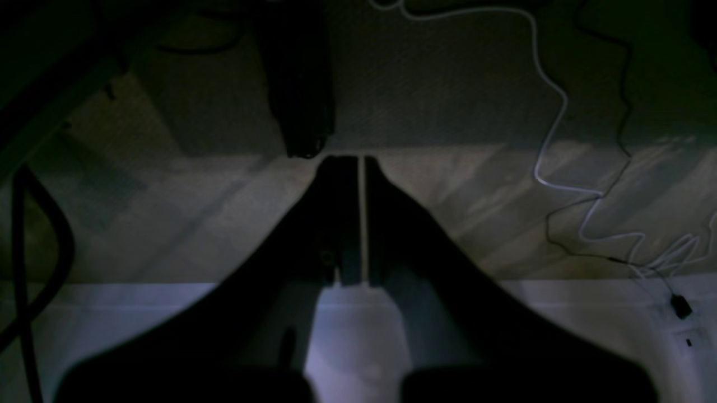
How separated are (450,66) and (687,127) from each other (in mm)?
584

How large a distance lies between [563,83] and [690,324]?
1228 mm

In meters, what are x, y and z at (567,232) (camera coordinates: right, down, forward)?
(0.652, 0.096, 0.955)

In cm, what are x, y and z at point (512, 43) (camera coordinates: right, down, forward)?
(27.2, -28.2, 54.3)

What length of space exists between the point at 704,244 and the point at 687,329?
1.164 ft

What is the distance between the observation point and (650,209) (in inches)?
34.69

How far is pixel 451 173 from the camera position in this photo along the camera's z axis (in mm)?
767

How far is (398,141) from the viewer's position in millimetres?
692

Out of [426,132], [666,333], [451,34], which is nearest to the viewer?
[451,34]

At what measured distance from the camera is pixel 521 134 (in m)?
0.683

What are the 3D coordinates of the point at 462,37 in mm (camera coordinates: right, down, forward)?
(180, -288, 535)

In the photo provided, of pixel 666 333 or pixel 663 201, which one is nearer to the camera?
pixel 663 201

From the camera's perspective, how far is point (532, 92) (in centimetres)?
61.2

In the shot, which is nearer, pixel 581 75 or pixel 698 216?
pixel 581 75

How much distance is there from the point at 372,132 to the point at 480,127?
9.27 inches

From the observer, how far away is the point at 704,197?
852 millimetres

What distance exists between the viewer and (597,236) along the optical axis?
0.974 meters

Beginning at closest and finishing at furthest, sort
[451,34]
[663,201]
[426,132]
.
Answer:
[451,34] < [426,132] < [663,201]

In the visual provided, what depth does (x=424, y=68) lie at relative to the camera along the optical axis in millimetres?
573

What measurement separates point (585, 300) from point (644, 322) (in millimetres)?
221

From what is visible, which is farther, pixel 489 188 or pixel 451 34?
pixel 489 188

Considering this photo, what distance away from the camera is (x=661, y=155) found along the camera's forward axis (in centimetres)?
73.7

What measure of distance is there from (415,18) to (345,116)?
22.0 centimetres
